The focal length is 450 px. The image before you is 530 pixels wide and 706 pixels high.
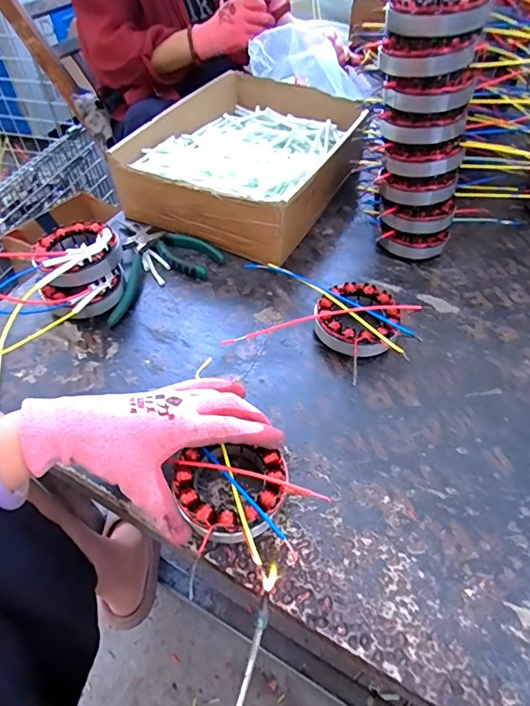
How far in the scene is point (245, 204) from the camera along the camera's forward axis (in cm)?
48.5

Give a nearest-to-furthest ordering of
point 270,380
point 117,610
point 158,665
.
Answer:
1. point 270,380
2. point 117,610
3. point 158,665

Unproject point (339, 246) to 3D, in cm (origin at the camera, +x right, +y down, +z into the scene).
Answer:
(9.6, -13.7, 58.3)

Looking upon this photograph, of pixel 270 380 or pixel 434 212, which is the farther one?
pixel 434 212

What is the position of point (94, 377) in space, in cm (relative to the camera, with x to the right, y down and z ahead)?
(-16.6, 2.4, 43.9)

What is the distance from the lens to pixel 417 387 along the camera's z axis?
0.437 m

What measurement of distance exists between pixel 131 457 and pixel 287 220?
0.314 meters

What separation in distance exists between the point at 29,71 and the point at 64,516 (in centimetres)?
116.7

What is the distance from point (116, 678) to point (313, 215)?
0.793m

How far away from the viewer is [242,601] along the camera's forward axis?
685 millimetres

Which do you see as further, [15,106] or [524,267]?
[15,106]

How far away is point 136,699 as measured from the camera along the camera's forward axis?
0.729 metres

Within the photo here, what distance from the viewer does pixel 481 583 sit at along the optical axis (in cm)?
32.3

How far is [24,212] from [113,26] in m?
0.488

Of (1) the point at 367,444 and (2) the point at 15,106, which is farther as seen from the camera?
(2) the point at 15,106

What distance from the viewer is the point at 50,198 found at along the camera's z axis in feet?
3.888

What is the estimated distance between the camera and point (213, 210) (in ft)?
1.688

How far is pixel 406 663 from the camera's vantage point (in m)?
0.292

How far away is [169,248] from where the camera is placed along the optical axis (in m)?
0.564

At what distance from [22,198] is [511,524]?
1.220 m

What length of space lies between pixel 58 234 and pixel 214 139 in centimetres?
28.0

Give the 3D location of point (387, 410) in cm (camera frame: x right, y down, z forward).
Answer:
(11.4, 5.3, 42.1)

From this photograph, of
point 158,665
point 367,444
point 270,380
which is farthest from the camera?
point 158,665
